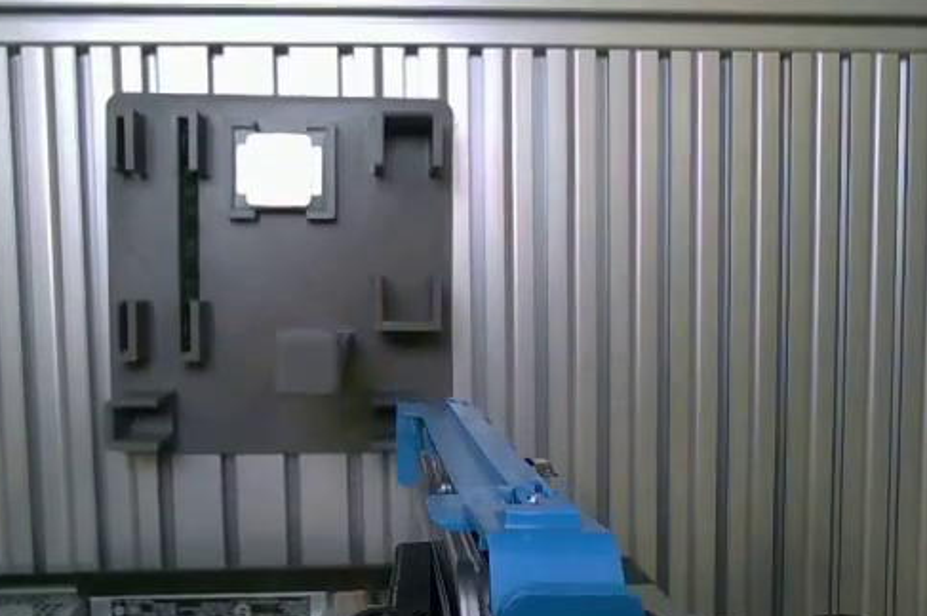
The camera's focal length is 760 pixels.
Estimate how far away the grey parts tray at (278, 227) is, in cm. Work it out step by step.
Actual size ≈ 21.5 cm
Opposite edges: (278, 97), (278, 451)
Size in pixels = 451 - 97 = 354 px
Distance = focal length * actual size / size in pixels = 760 * 21.5 / 354 = 46.2 cm
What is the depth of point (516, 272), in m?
0.474
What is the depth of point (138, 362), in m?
0.451
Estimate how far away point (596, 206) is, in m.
0.476
